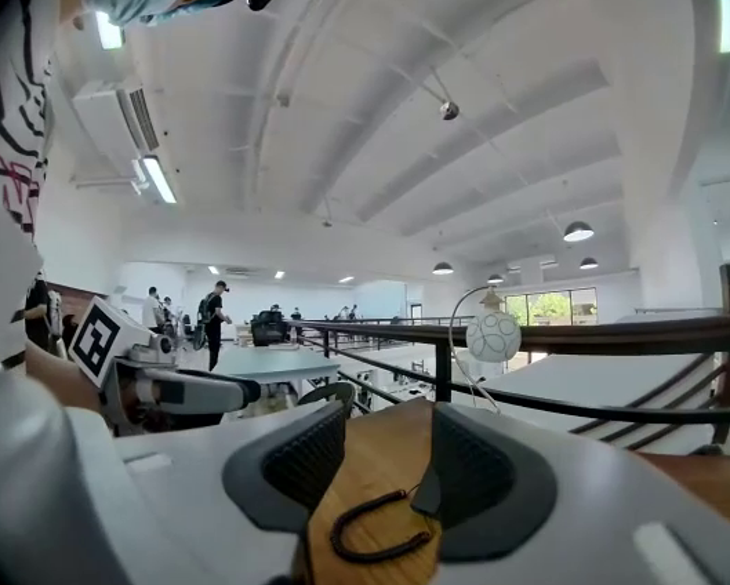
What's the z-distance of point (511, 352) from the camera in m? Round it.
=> 0.4
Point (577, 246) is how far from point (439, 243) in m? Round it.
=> 3.9
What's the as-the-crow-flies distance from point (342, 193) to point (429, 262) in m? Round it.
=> 3.1
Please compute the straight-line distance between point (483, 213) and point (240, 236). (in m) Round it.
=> 5.6
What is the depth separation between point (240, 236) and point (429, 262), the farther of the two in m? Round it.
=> 1.6
